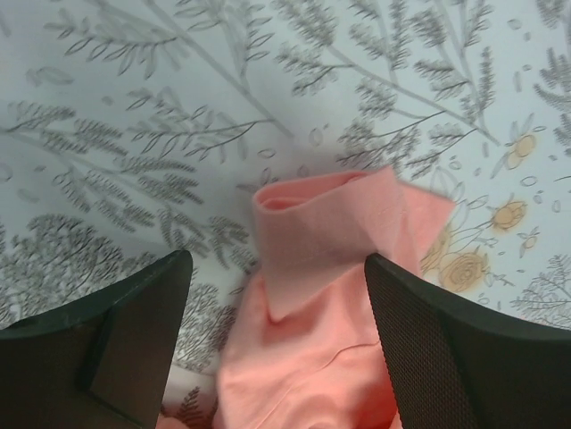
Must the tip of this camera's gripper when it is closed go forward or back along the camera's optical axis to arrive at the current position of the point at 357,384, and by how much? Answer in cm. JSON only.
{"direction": "forward", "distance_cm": 5.3}

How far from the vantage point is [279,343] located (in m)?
0.168

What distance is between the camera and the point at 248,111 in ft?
0.425

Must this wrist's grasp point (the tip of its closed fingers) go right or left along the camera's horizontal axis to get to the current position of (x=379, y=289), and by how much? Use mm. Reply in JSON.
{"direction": "right", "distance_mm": 38}

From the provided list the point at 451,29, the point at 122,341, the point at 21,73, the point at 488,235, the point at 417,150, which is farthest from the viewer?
the point at 488,235

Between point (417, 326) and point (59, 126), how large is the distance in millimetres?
129

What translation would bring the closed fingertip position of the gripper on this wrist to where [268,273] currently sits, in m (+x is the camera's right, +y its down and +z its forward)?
(-0.003, 0.006, 0.005)

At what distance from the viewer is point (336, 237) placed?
0.479 feet

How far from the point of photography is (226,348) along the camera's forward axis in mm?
167

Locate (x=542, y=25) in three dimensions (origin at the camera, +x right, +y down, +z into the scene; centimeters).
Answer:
(10.7, -7.8, 14.1)

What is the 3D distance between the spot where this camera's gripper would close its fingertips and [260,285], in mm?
20

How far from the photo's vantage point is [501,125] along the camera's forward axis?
15.8cm

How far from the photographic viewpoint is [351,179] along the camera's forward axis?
14.9cm

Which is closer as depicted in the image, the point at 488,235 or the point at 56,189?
the point at 56,189

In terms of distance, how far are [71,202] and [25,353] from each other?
0.089 meters

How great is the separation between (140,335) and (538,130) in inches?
7.50

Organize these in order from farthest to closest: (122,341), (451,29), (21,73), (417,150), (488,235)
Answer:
(488,235)
(417,150)
(451,29)
(21,73)
(122,341)

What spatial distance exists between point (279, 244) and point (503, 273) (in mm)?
147

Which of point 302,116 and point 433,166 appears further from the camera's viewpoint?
point 433,166

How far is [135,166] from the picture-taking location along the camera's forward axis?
129 millimetres

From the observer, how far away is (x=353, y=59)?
0.426 ft

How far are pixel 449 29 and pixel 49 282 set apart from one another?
7.40 inches

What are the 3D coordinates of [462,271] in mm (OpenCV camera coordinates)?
(104, 30, 196)

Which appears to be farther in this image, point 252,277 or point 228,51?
point 252,277

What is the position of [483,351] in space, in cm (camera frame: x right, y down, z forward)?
(3.7, 2.4, 6.2)

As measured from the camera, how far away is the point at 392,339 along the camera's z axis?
0.368ft

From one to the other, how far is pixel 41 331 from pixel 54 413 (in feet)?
0.053
